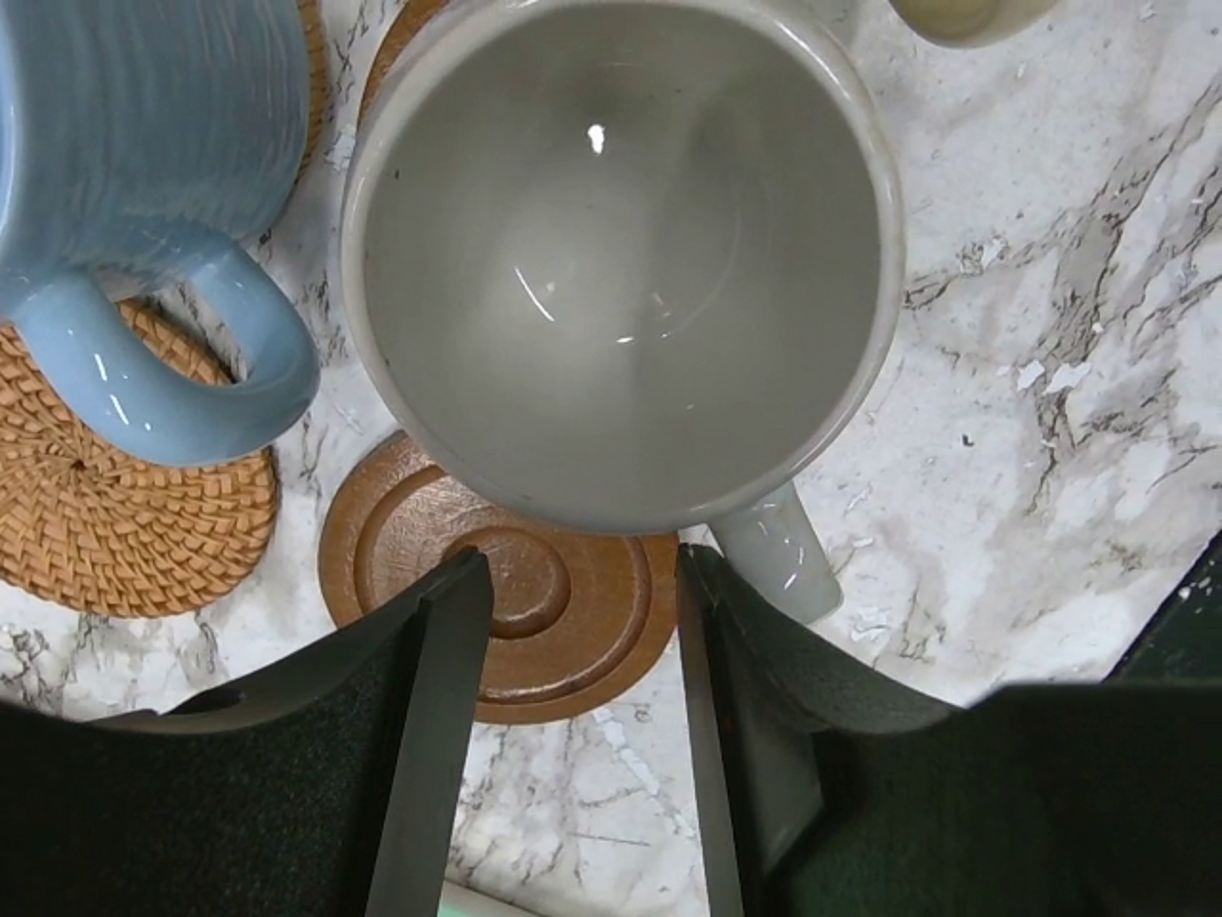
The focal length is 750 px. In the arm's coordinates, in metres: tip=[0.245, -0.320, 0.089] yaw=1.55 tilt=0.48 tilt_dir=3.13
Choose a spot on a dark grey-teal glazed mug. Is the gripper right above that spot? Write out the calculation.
Dark grey-teal glazed mug: pixel (155, 115)
Going straight down, the gripper lands at: (592, 435)
Error right in the image ≈ -0.067 m
Error up in the image ≈ 0.082 m
Image right, in the arm's axes = (cos(yaw), sin(yaw)) = (cos(1.55), sin(1.55)) = (0.021, 1.000)
Image up, in the arm's axes = (-sin(yaw), cos(yaw)) = (-1.000, 0.021)
Move = error right × image right + error up × image up = -0.067 × (0.021, 1.000) + 0.082 × (-1.000, 0.021) = (-0.083, -0.065) m
Goal = tip + move = (0.245, -0.320) + (-0.083, -0.065) = (0.162, -0.385) m
Distance to move = √((-0.083)² + (-0.065)²) = 0.105 m
Lined up (within 0.02 m)? 0.105 ≥ 0.02, so no
